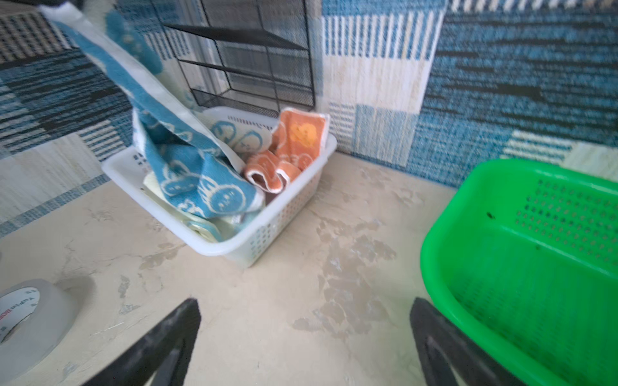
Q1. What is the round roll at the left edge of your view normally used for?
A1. Sticking or sealing things.

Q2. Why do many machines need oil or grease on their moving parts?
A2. It reduces friction and wear so that the parts move smoothly.

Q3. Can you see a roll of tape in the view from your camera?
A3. Yes, at the left edge.

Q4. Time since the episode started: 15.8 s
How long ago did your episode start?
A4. 15.8 seconds ago

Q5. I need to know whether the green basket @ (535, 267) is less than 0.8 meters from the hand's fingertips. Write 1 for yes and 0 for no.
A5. 1

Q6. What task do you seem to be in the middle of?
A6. I seem to be moving cloths into or out of a basket.

